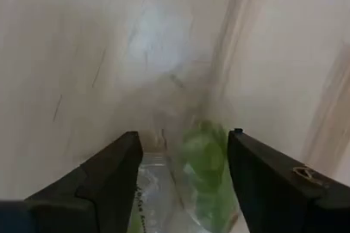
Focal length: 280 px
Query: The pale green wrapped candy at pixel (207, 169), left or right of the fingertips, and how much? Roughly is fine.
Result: 0.01 metres right
